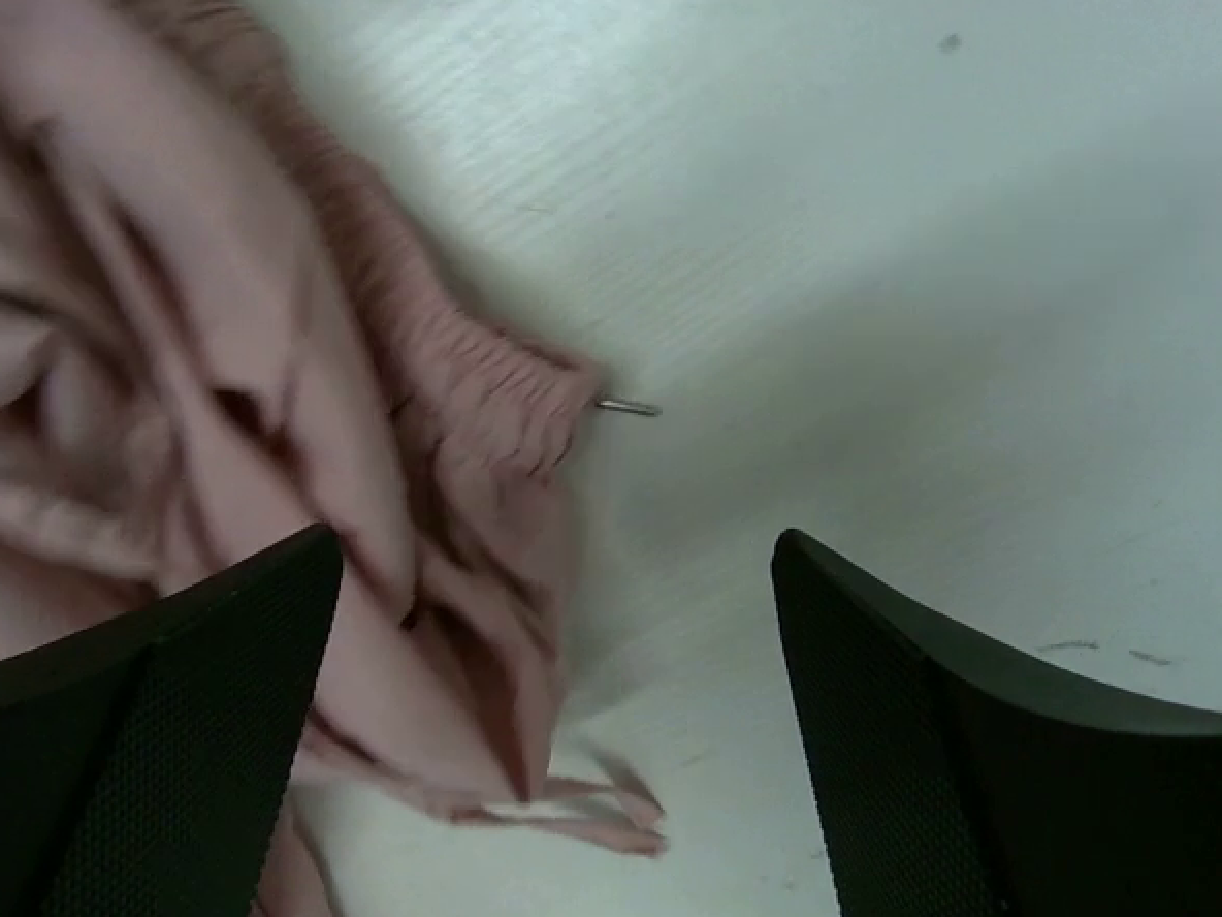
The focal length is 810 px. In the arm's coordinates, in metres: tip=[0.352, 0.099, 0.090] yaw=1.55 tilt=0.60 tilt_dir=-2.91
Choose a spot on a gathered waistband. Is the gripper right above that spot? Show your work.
Gathered waistband: pixel (444, 364)
Going straight down, the gripper lands at: (613, 437)
Gap right in the image ≈ -0.037 m
Gap up in the image ≈ 0.023 m
Image right, in the arm's axes = (cos(yaw), sin(yaw)) = (cos(1.55), sin(1.55)) = (0.021, 1.000)
Image up, in the arm's axes = (-sin(yaw), cos(yaw)) = (-1.000, 0.021)
Move = gap right * image right + gap up * image up = -0.037 * (0.021, 1.000) + 0.023 * (-1.000, 0.021) = (-0.024, -0.037) m
Goal = tip + move = (0.352, 0.099) + (-0.024, -0.037) = (0.328, 0.062) m
Length of the move = sqrt((-0.024)^2 + (-0.037)^2) = 0.044 m
Lined up (within 0.02 m)? 0.044 >= 0.02, so no
